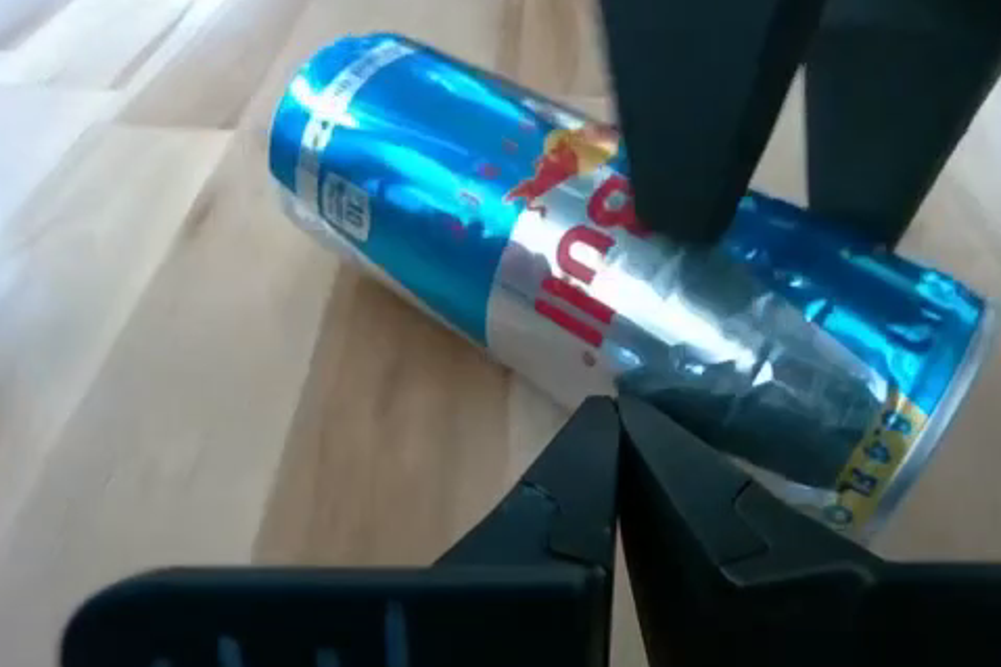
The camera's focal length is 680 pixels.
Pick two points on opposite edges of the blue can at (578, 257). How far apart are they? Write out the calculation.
True size ≈ 12.7 cm
Edges: (276, 117), (945, 427)
Apparent size = sqrt((945 - 276)^2 + (427 - 117)^2) = 737 px
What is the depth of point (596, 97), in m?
0.240
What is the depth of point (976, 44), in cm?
12.1
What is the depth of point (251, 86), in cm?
23.2
